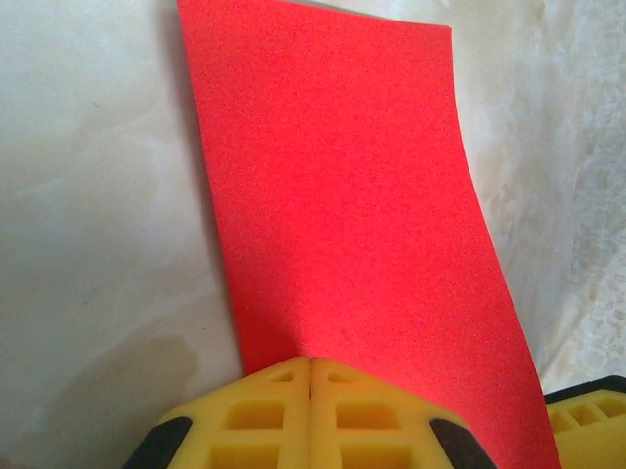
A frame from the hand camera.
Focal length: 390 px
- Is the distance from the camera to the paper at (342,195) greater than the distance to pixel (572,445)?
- No
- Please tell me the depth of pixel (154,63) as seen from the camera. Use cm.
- 6.6 cm, roughly.
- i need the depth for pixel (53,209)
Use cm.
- Looks like 5.8 cm.
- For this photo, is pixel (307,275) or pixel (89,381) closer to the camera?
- The nearer one is pixel (89,381).
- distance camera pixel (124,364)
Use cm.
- Close to 6.8 cm.
